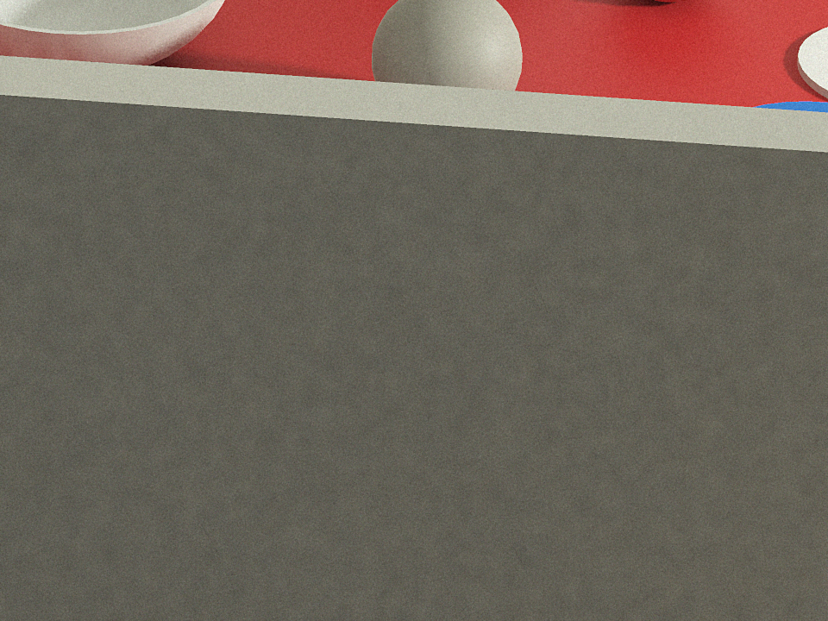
How far does the camera sit from point (556, 560)? Measure in cm. A rough figure will do. Don't use digits.
Answer:
sixty-eight centimetres
How far does the camera sit from point (12, 40)? Measure in cm. A rough figure will do. Don't use digits.
Answer:
one hundred fourteen centimetres
How far does the camera sit from point (706, 533)? Measure in cm. A rough figure will do. Don't use digits.
Answer:
sixty-seven centimetres
